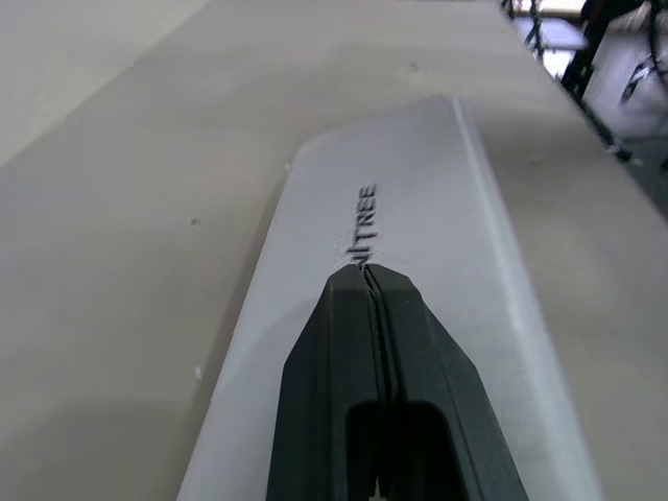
Q: distance between point column 196, row 221 and point column 410, row 297? (in metres) Use a full sentence.
The vector from point column 196, row 221 to point column 410, row 297 has a length of 0.129 m.
Q: distance between point column 411, row 243 and point column 376, row 314? (in metres) Use a full sentence.
The vector from point column 411, row 243 to point column 376, row 314 has a length of 0.048 m.
Q: distance between point column 338, row 329 and point column 335, row 201? (in metres) Use a full sentence.
The vector from point column 338, row 329 to point column 335, row 201 has a length of 0.076 m.
How much greater is the camera distance to point column 411, row 243 than to point column 376, row 314? (in metres) Use a full sentence.
The depth of point column 411, row 243 exceeds that of point column 376, row 314 by 0.044 m.
Does the gap between the lens and point column 410, row 297 exceed 0.04 m?
Yes.
Compute the depth of point column 335, row 201 in camera coordinates. (in metres) Use a full sentence.
In this image, the depth of point column 335, row 201 is roughly 0.138 m.
Which of these is closer to the viewer: point column 338, row 329 or point column 196, row 221? Use a full sentence.
The nearer to the camera, of point column 338, row 329 and point column 196, row 221, is point column 338, row 329.
What's the depth of point column 383, row 270 in this frame? (in metres) Use a full sentence.
The photo places point column 383, row 270 at a depth of 0.086 m.
